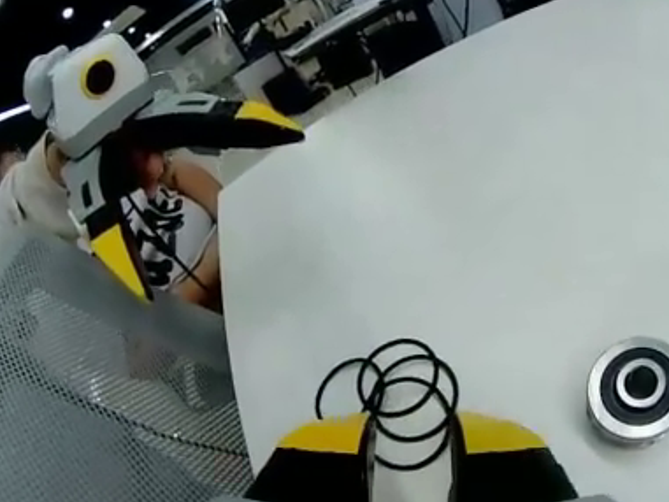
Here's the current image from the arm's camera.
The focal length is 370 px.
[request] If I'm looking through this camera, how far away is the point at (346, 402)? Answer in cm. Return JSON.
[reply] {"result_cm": 18.0}
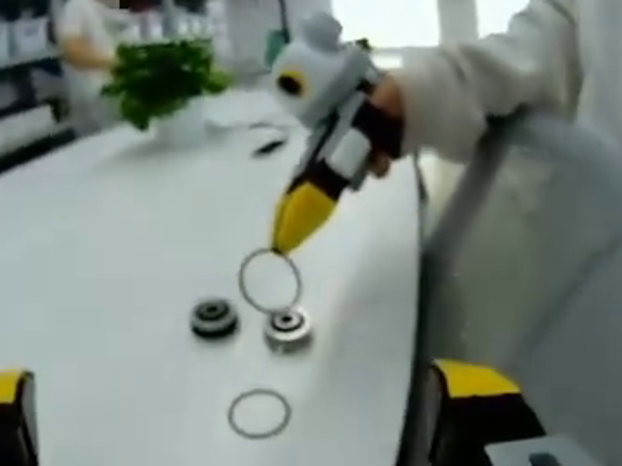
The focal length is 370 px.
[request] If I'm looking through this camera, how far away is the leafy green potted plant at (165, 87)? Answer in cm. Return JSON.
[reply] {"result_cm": 80.4}
